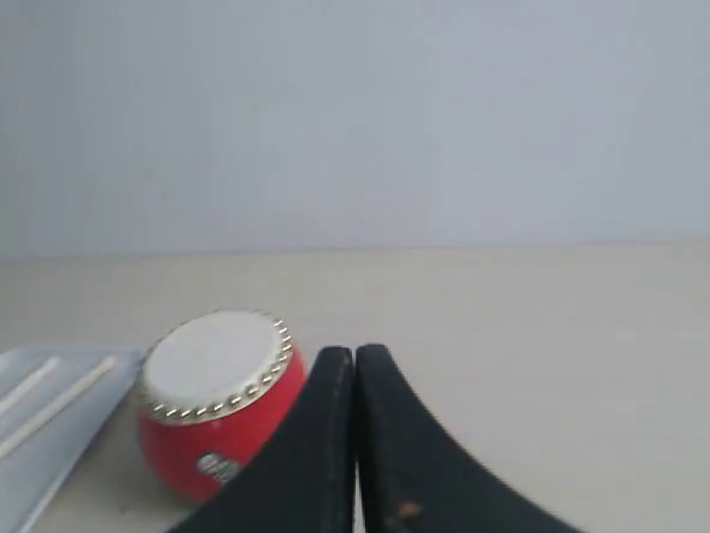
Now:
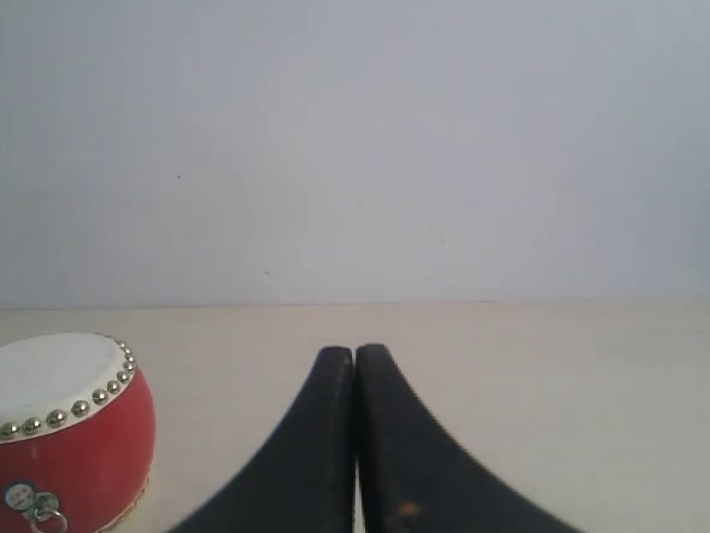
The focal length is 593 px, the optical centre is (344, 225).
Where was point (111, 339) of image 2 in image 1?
[270, 319]
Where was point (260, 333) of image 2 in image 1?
[394, 281]
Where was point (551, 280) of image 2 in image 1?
[702, 219]
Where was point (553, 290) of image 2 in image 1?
[705, 229]
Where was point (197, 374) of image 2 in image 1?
[339, 325]
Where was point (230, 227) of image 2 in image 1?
[359, 179]
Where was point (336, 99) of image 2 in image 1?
[462, 46]
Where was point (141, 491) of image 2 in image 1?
hidden
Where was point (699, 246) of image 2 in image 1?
out of view
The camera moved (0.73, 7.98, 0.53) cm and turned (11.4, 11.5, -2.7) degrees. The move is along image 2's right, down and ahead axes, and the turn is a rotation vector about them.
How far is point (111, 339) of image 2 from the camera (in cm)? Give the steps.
Match in image 1: (270, 319)
Lens distortion: small
With the camera's turn undone = (270, 319) rotated by (-11.4, -11.5, 2.7) degrees = (128, 447)
Disparity in y = 447 − 339 = 108 px
Pixels from centre = 447 − 225 = 222 px
Depth = (focal length × move down − pixels from centre × move ahead) / disparity = (593 × 7.98 − 222 × 0.53) / 108 = (4732.14 − 117.66) / 108 = 4614.48 / 108 = 42.7 cm
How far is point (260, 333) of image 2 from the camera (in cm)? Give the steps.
Match in image 1: (394, 281)
Lens distortion: small
With the camera's turn undone = (394, 281) rotated by (-11.4, -11.5, 2.7) degrees = (268, 404)
Disparity in y = 404 − 333 = 71 px
Pixels from centre = 404 − 225 = 179 px
Depth = (focal length × move down − pixels from centre × move ahead) / disparity = (593 × 7.98 − 179 × 0.53) / 71 = (4732.14 − 94.87) / 71 = 4637.27 / 71 = 65.3 cm
